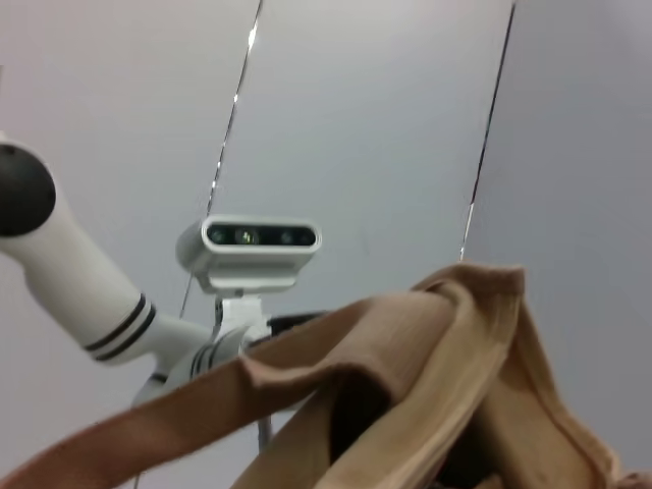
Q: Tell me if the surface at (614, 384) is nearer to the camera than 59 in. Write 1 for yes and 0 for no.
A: 1
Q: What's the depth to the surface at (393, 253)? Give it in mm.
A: 927 mm
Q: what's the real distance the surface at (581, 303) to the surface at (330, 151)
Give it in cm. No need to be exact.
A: 40 cm
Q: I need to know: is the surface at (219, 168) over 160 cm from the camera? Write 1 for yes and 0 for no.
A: 0
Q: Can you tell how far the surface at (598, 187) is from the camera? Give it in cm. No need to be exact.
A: 74 cm
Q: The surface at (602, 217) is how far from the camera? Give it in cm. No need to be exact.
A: 72 cm
